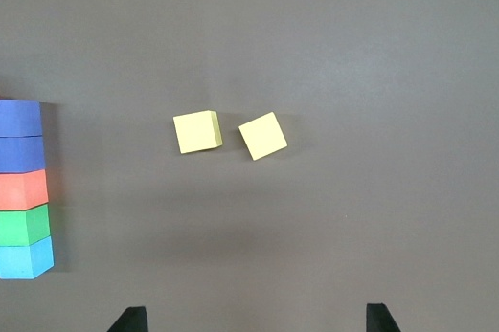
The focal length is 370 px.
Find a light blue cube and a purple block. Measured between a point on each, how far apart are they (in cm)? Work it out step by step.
Light blue cube: at (27, 261), depth ≈ 64.2 cm
Purple block: at (6, 118), depth ≈ 60.7 cm
Difference across the image ≈ 24.6 cm
Depth difference = 64.2 - 60.7 = 3.5 cm
Distance = √(difference across the image² + depth difference²) = √(24.6² + 3.5²) = 24.8 cm
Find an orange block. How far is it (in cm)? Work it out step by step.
Pixel: (14, 191)
Edges: (16, 175), (20, 210)
Size in the image = √((20 - 16)² + (210 - 175)²) = 35 px
Actual size ≈ 6.1 cm
Depth = focal length · actual size / size in the image = 370 · 6.1 / 35 = 64.5 cm
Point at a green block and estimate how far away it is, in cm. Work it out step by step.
Pixel: (21, 228)
Edges: (19, 210), (24, 245)
Size in the image = √((24 - 19)² + (245 - 210)²) = 35 px
Actual size ≈ 6.0 cm
Depth = focal length · actual size / size in the image = 370 · 6.0 / 35 = 63.4 cm
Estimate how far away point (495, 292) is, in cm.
69.9
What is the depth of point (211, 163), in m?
0.671
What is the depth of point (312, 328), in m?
0.716
